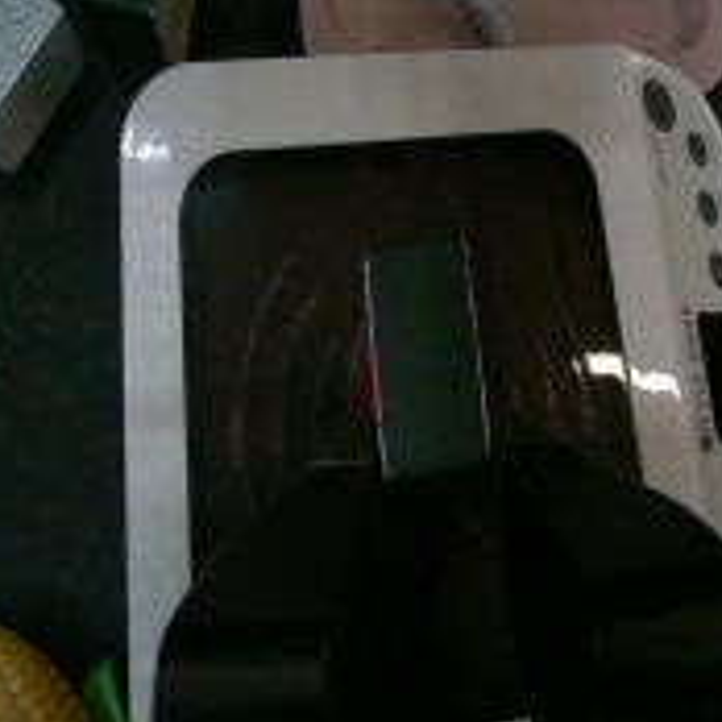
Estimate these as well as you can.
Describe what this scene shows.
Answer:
A black gripper is over a white-framed appliance with a dark top, which looks like a toy stove, and a flat dark green rectangular piece shows between its jaws. A pink tray sits behind the appliance, and a yellow, corn-like object is at the lower left. The whole picture is dim and a little blurry.
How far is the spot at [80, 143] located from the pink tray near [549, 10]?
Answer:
The distance is about 16.2 cm.
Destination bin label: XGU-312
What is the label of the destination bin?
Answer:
XGU-312
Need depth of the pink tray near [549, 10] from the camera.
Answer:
The depth is 22.8 cm.
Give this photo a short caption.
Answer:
Gripper above a toy stove
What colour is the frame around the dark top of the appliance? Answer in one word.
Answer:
White
